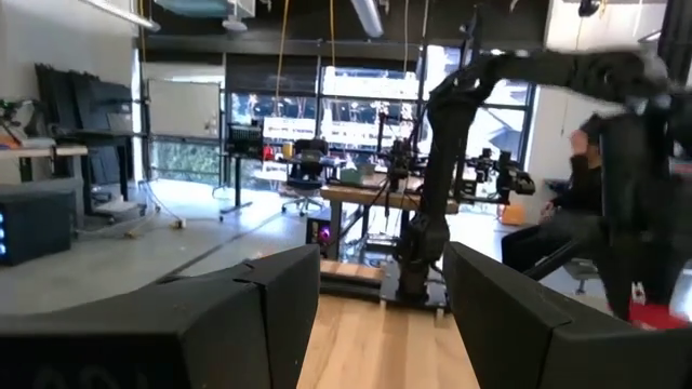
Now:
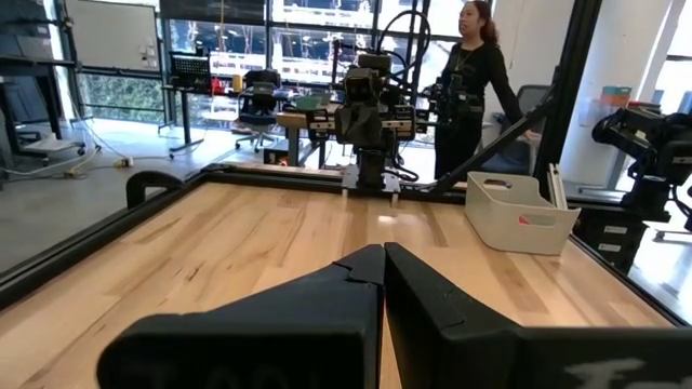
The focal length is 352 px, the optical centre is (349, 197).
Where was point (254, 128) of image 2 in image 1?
[300, 192]
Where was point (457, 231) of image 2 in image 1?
hidden
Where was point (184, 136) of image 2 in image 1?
[235, 199]
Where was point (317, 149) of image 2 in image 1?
[360, 219]
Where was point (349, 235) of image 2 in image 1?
[385, 371]
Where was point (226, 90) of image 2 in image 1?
[276, 156]
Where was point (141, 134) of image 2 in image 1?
[197, 196]
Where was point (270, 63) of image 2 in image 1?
[320, 127]
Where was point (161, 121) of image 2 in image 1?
[217, 182]
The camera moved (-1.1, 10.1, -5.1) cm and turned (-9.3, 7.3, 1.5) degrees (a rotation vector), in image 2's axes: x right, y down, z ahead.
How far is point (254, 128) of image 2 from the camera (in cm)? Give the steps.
Same point in image 1: (300, 192)
Lens distortion: small
With the camera's turn undone = (300, 192) rotated by (9.3, -7.3, -1.5) degrees = (251, 135)
Disparity in y = 135 - 128 = 7 px, too small to triangulate
Estimated depth ≈ 375.4 cm
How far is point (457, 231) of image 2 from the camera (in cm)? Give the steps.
Same point in image 1: hidden, so can't triangulate
Estimated depth ≈ 62.8 cm
